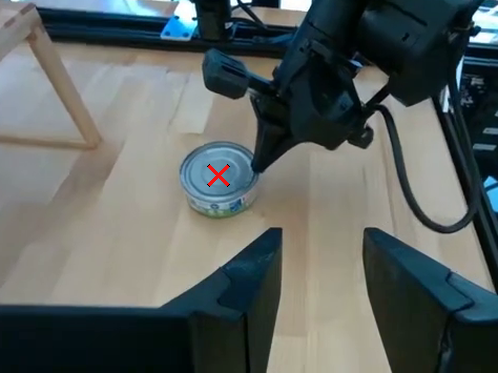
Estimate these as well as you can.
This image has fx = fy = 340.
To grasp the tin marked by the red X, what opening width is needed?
Best guess: 7.2 centimetres.
